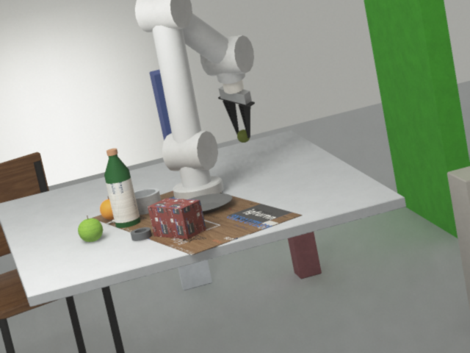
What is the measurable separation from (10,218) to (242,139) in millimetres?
732

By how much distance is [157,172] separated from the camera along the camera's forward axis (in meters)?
4.390

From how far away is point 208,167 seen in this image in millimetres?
3953

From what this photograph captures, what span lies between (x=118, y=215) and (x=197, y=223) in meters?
0.296

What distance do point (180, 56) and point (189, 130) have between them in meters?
0.207

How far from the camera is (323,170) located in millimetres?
4015

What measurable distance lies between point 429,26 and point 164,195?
1.965 m

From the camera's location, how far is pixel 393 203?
3.594 meters

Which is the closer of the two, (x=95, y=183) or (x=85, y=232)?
(x=85, y=232)

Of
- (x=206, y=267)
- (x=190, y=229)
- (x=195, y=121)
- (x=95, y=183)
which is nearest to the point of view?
(x=190, y=229)

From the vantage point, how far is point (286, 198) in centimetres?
380.1

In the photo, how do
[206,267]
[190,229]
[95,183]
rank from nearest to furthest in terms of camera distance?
[190,229] → [95,183] → [206,267]

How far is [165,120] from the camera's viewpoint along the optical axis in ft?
22.638

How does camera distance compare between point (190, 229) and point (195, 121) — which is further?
point (195, 121)

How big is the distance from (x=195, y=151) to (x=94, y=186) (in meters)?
0.581

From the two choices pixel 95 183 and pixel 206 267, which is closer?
pixel 95 183

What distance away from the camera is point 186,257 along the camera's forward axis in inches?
137.36

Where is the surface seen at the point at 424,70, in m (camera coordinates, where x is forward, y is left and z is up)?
(5.770, -0.776, 0.433)

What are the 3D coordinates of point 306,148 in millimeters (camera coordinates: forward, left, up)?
(4311, -220, 87)

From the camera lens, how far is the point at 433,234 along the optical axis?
599.9 cm

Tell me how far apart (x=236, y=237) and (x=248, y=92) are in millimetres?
708

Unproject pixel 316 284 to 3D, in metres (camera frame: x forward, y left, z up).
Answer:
(5.676, -0.331, -0.437)

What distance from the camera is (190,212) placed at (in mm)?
3610
